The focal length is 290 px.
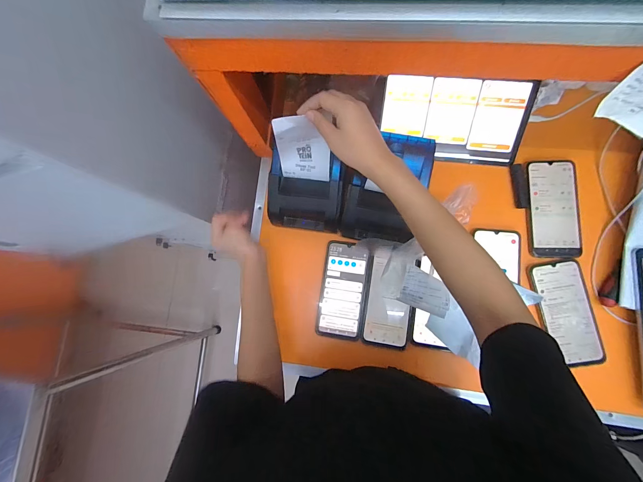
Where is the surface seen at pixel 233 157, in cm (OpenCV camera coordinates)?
(-21.6, -20.6, 71.8)

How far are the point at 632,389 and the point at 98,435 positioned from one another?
6.554 ft

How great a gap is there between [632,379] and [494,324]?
0.377m

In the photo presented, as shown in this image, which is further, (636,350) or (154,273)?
(154,273)

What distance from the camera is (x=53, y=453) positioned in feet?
4.563

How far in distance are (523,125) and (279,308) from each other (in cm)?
54.0

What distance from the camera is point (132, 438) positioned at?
1.420m

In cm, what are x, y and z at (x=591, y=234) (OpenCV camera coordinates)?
(46.8, -1.2, 50.8)

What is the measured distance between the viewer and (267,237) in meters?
0.560

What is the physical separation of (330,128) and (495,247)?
0.369m

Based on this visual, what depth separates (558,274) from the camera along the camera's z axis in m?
0.493

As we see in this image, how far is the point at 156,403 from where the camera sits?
4.667ft

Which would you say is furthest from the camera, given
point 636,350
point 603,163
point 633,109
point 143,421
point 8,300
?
point 8,300

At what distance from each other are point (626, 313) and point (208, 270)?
1571mm

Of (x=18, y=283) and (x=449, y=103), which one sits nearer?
(x=449, y=103)

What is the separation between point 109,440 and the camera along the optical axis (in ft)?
4.720

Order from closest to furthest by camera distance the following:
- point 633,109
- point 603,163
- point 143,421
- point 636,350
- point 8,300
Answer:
1. point 633,109
2. point 636,350
3. point 603,163
4. point 143,421
5. point 8,300

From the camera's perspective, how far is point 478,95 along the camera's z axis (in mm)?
490

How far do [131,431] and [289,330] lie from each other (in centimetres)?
143.7

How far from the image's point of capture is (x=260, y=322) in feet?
1.482

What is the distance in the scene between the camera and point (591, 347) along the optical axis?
481mm

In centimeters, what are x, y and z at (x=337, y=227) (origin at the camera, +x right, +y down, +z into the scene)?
(2.7, -2.3, 50.8)
